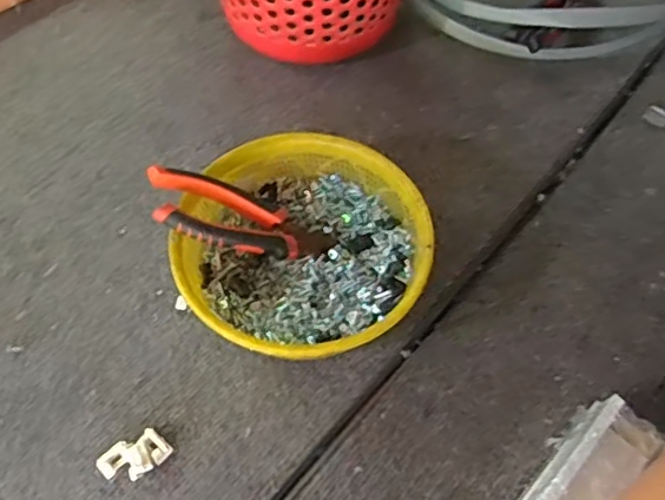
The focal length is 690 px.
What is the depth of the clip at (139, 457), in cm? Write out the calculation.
Edges: (103, 476), (163, 438)
True span ≈ 5.0 cm
Apparent span = √((163 - 103)² + (476 - 438)²) = 71 px
Depth = focal length · true span / apparent span = 690 · 5.0 / 71 = 48.6 cm
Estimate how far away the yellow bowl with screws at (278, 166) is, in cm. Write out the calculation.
Edges: (168, 246), (436, 246)
True span ≈ 21.0 cm
Apparent span = 436 - 168 = 268 px
Depth = focal length · true span / apparent span = 690 · 21.0 / 268 = 54.1 cm
